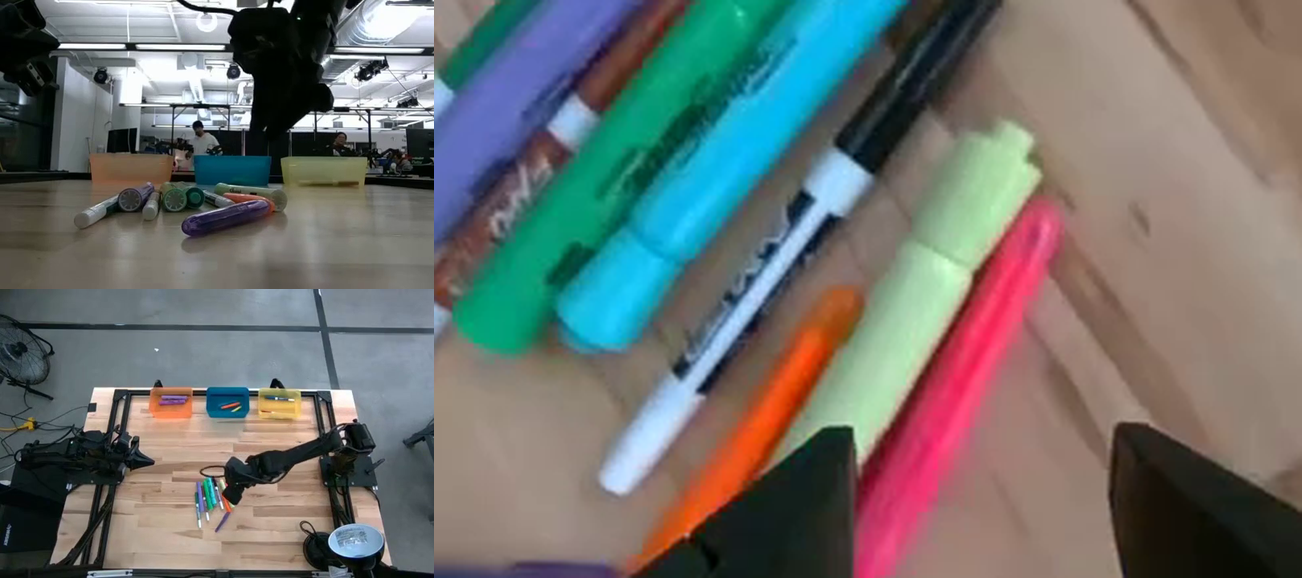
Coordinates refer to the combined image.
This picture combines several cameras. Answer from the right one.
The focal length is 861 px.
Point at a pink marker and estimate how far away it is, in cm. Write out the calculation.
Position in the image: (971, 376)
Edges: (920, 378), (977, 411)
Apparent size = sqrt((977 - 920)**2 + (411 - 378)**2) = 66 px
Physical size ~ 1.3 cm
Depth = focal length * physical size / apparent size = 861 * 1.3 / 66 = 17.0 cm
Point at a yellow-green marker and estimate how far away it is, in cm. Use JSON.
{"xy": [918, 299], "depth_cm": 17.0}
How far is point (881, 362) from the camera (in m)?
0.17
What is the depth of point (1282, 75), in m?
0.17
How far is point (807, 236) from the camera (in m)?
0.18
